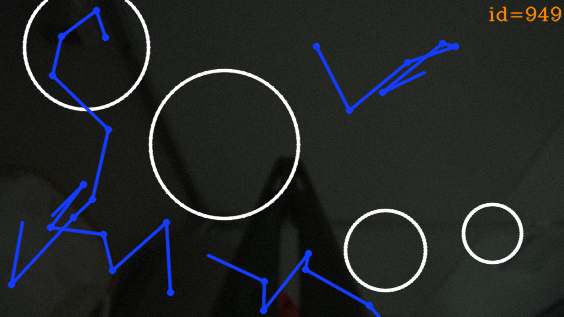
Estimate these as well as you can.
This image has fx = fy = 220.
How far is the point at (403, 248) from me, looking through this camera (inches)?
36.8
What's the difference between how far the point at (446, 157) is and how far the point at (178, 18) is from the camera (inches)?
5.9
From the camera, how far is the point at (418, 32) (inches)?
18.1
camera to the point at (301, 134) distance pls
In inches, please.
25.7
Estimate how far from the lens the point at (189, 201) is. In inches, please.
36.1
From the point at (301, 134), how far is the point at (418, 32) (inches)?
14.6
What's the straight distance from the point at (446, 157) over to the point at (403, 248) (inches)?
20.1
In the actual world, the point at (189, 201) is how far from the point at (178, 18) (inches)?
27.5
